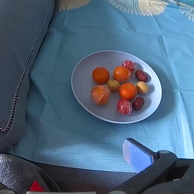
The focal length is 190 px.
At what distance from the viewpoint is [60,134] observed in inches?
13.29

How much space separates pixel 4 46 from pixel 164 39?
0.46m

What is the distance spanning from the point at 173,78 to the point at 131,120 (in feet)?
0.61

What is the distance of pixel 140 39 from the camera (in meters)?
0.54

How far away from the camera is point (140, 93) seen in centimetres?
41.0

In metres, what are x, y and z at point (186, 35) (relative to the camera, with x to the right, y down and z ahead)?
(0.311, -0.204, 0.574)

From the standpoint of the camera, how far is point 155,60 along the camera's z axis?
0.49 meters

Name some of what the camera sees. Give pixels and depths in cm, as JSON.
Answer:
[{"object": "armrest", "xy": [1, 30], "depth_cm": 30.7}, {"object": "pale blue plate", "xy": [83, 81], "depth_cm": 40.3}]

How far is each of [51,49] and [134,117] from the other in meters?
0.28

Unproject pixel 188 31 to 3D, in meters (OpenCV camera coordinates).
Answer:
(0.331, -0.223, 0.590)

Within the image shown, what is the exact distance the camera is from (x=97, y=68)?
0.41 meters

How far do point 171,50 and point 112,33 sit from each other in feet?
0.60

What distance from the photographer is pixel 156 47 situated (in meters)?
0.52

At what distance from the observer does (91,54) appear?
44.0 centimetres

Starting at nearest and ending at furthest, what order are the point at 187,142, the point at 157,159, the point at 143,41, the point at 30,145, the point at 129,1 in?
the point at 157,159
the point at 30,145
the point at 187,142
the point at 143,41
the point at 129,1

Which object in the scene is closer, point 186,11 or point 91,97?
point 91,97

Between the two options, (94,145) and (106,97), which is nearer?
(94,145)

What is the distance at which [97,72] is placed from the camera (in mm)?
406
